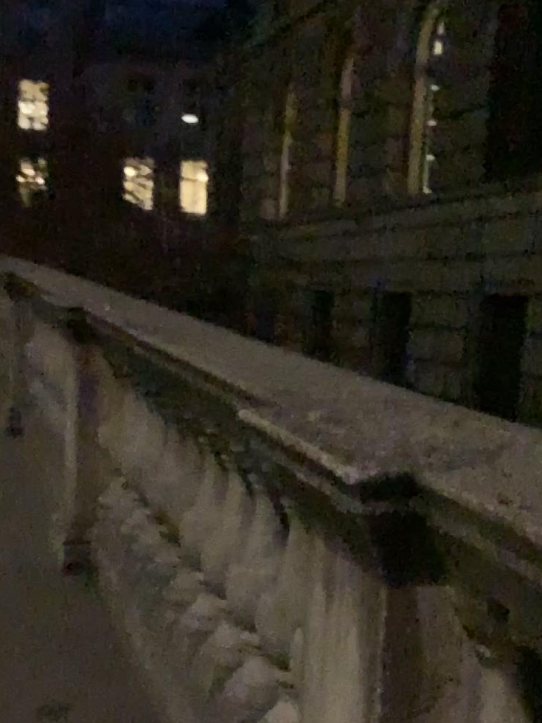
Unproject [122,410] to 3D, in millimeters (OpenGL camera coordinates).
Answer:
(-519, -170, -4120)

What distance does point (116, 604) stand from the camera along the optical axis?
12.7 feet

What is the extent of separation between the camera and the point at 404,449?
62.3 inches

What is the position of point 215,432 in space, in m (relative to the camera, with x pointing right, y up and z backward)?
(-0.14, -0.19, -3.12)

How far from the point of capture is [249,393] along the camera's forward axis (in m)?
2.06

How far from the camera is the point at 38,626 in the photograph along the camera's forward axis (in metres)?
3.95

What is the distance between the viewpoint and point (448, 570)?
150cm

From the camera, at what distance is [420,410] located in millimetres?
1796

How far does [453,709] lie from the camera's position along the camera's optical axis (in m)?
1.59

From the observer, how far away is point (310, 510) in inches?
71.1

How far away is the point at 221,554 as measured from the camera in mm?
2874

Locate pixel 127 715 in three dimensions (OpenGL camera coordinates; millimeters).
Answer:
(-402, -990, -3247)
